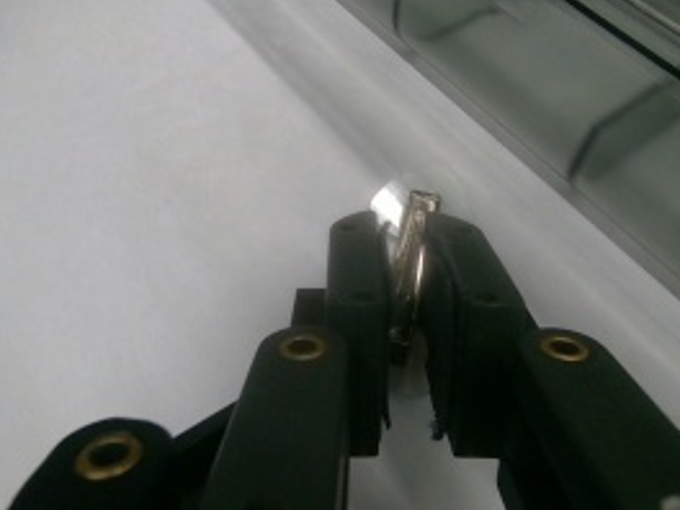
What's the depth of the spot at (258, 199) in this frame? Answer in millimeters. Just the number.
128
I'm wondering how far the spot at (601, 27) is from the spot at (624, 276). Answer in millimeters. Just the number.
82
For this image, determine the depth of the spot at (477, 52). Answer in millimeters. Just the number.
151
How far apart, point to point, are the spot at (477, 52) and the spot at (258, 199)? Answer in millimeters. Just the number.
75
